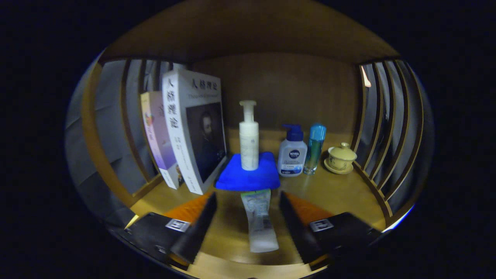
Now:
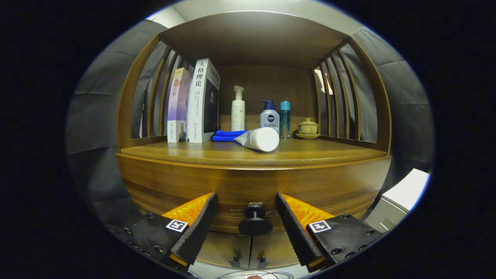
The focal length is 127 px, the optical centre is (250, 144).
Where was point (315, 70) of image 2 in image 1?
[362, 68]
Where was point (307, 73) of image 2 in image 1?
[351, 69]
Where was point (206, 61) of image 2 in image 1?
[175, 76]
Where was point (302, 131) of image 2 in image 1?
[333, 164]
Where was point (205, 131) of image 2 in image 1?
[206, 175]
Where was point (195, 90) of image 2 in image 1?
[173, 135]
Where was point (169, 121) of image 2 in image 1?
[160, 169]
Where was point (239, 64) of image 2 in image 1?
[248, 51]
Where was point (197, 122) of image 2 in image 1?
[191, 176]
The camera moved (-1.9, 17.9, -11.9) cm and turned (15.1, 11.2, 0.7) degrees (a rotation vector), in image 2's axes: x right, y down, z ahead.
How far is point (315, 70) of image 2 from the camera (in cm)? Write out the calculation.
Match in image 1: (362, 68)
Lens distortion: too large to triangulate
Estimated depth ≈ 41.0 cm
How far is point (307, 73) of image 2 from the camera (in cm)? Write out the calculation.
Match in image 1: (351, 69)
Lens distortion: too large to triangulate
Estimated depth ≈ 44.6 cm
